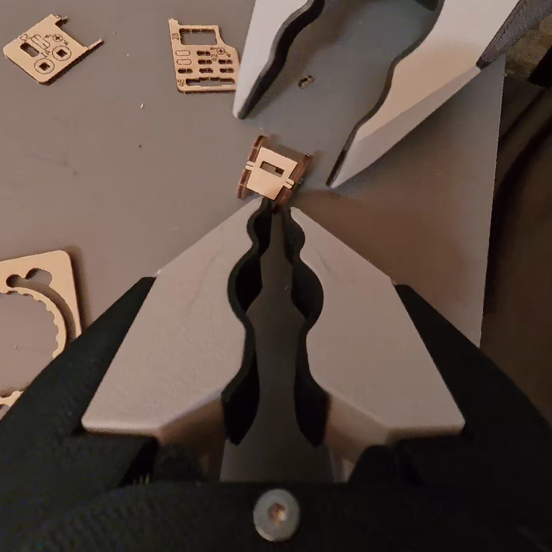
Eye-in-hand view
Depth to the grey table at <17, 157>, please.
approx. 15cm
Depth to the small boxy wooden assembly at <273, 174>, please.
approx. 15cm
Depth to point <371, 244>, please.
approx. 17cm
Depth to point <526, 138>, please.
approx. 22cm
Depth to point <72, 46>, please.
approx. 16cm
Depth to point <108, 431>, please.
approx. 7cm
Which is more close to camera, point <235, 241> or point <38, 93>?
point <235, 241>
